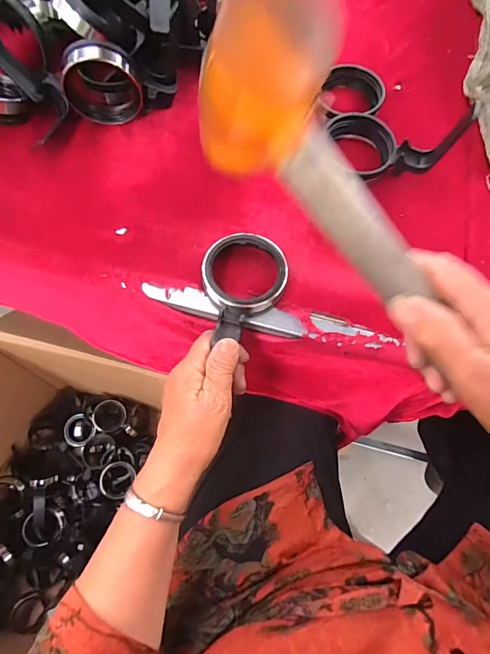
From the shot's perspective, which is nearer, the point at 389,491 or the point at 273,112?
the point at 273,112

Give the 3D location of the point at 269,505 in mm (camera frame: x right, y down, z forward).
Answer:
(23, 168, 354)

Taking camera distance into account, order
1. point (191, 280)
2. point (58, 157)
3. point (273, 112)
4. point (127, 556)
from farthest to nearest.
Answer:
point (58, 157), point (191, 280), point (127, 556), point (273, 112)

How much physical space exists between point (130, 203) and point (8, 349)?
0.553 meters

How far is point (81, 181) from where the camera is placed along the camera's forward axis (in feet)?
1.188

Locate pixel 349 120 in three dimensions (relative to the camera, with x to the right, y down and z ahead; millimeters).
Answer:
(103, -204, 372)

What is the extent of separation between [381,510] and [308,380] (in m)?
0.788

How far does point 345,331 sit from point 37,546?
2.791 feet

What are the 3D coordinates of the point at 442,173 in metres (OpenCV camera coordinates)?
(0.197, -0.154, 0.378)

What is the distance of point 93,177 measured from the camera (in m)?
0.366

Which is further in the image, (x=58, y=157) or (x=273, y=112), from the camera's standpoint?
(x=58, y=157)

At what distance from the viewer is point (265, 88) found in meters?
0.186

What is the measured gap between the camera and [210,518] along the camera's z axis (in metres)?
0.354

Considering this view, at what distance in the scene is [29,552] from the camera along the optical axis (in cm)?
79.2

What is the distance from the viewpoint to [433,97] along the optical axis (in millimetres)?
419

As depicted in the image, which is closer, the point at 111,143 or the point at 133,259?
the point at 133,259

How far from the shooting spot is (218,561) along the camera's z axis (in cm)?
33.6

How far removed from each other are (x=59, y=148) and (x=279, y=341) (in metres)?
0.295

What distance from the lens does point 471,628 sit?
0.647 ft

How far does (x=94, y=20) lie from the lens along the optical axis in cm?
33.7

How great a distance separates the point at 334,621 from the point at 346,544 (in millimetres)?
167

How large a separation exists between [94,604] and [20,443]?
0.751 meters

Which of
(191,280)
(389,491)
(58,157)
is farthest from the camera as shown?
(389,491)
